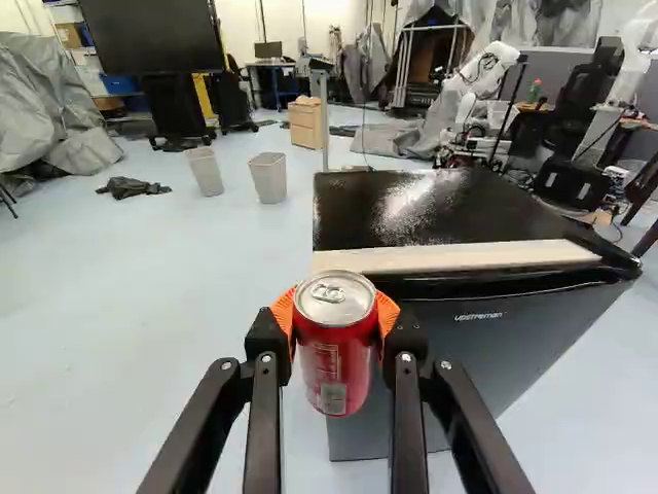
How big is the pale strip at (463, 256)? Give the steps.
Real size ≈ 42.4 cm
Edge pixels: (311, 264), (588, 251)
Size in the image = sqrt((588 - 311)^2 + (264 - 251)^2) = 277 px
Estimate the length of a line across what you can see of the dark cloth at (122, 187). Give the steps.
Real size ≈ 65.1 cm
Edge pixels: (96, 191), (159, 183)
Size in the image = sqrt((159 - 96)^2 + (191 - 183)^2) = 64 px
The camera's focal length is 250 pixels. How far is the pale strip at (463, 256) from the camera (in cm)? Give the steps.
Distance from the camera = focal length * real size / size in the image = 250 * 42.4 / 277 = 38.3 cm
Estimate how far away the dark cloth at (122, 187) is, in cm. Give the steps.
Distance from the camera = focal length * real size / size in the image = 250 * 65.1 / 64 = 254.3 cm
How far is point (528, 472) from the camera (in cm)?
77.4
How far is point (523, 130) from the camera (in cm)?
240.1
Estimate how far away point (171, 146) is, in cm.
353.0
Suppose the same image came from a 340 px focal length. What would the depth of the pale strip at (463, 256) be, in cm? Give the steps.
Distance from the camera = focal length * real size / size in the image = 340 * 42.4 / 277 = 52.0 cm
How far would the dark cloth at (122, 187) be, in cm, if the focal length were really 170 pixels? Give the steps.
Distance from the camera = focal length * real size / size in the image = 170 * 65.1 / 64 = 172.9 cm
